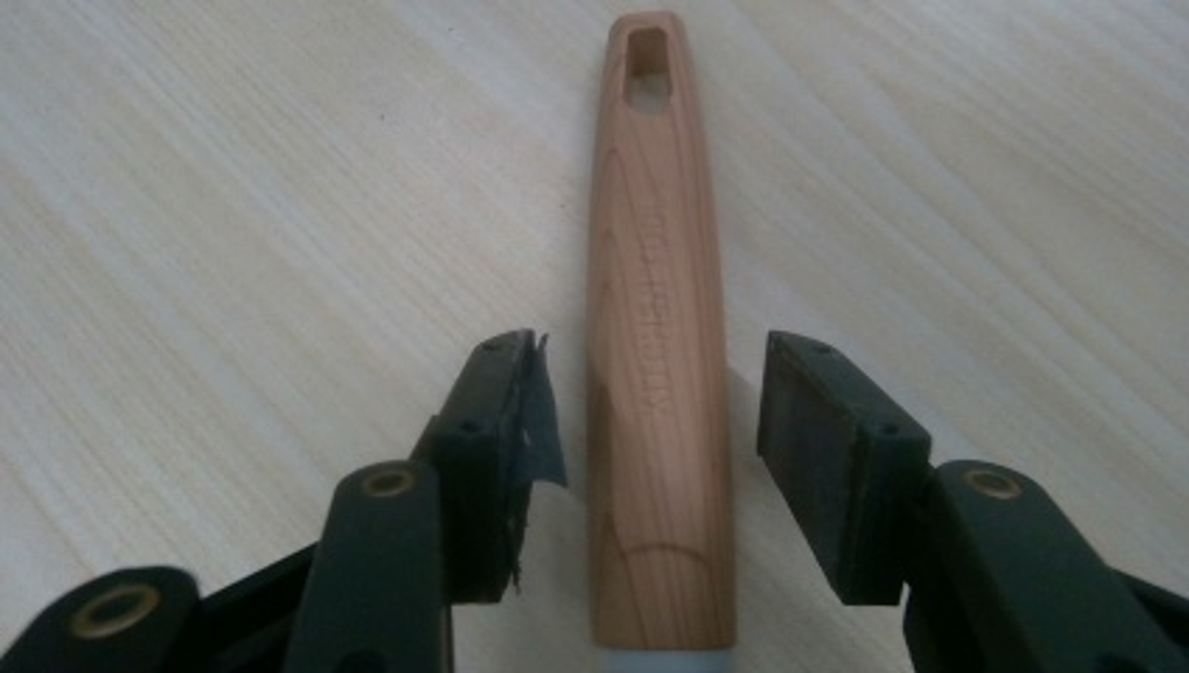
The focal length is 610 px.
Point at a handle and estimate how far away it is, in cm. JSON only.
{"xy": [663, 531], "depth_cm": 8.8}
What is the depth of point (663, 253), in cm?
10.5
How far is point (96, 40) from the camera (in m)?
0.139
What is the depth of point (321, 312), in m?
0.125
